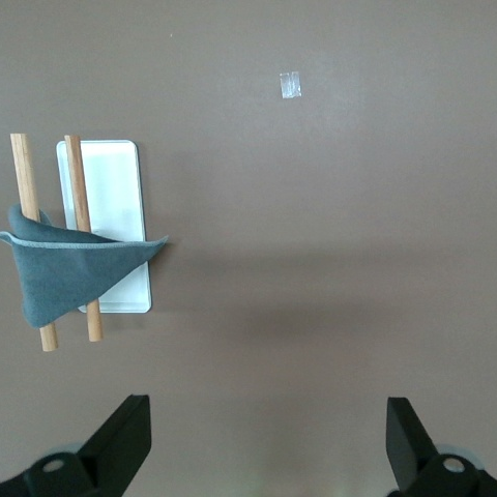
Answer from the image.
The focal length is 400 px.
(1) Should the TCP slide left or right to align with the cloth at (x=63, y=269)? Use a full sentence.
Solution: To center on the cloth at (x=63, y=269), the arm must translate left.
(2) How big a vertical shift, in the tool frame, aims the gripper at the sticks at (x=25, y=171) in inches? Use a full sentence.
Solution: The TCP, moving up or down in the tool frame to center on the sticks at (x=25, y=171), needs to go 4.9 inches up.
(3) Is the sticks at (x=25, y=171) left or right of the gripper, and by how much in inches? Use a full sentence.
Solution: The sideways correction needed to align the end effector with the sticks at (x=25, y=171) is 10.7 inches left.
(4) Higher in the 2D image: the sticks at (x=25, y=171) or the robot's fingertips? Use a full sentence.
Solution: The sticks at (x=25, y=171) is higher in the 2D image.
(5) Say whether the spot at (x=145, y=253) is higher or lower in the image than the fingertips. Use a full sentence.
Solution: In the image, the spot at (x=145, y=253) appears higher than the fingertips.
